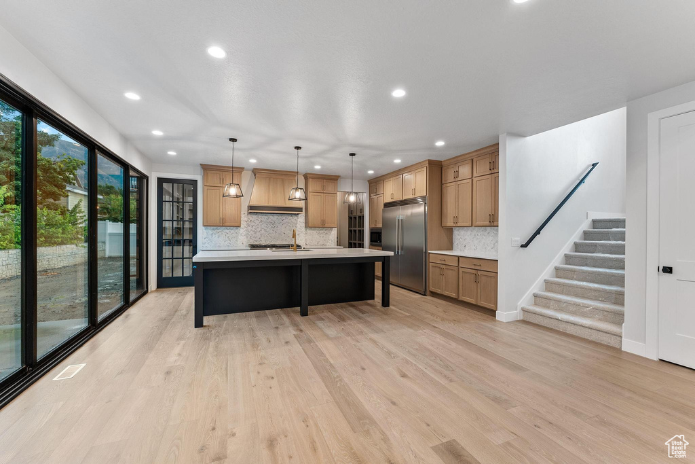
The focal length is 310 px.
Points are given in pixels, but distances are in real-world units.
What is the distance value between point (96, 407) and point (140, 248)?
4.07m

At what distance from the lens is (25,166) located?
2.34 m

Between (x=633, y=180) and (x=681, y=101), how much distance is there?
0.75 meters

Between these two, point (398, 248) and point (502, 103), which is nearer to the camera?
point (502, 103)

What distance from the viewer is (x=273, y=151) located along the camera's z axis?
202 inches

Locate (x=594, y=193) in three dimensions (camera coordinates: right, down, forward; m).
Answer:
(3.98, -0.62, 4.93)

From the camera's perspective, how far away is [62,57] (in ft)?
7.89

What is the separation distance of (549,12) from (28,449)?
12.8 feet

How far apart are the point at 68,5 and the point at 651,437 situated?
14.2 feet

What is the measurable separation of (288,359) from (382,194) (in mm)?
4962

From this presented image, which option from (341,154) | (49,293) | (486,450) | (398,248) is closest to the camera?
(486,450)

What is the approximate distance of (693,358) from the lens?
270 cm

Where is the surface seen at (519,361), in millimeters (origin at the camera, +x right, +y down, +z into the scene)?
(1620, 1214, 2875)

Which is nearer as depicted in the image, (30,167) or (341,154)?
(30,167)

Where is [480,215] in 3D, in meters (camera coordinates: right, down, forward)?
(2.10, -0.27, 4.84)

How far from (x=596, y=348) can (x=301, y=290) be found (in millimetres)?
3507

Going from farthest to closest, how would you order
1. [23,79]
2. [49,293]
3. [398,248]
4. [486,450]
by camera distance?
[398,248]
[49,293]
[23,79]
[486,450]

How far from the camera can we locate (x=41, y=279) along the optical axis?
2605mm

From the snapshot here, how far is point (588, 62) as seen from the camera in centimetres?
241

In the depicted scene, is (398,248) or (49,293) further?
(398,248)

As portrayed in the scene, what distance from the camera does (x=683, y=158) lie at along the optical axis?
2.78 meters

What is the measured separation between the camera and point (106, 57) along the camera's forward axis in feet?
7.88

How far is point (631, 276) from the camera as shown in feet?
10.3
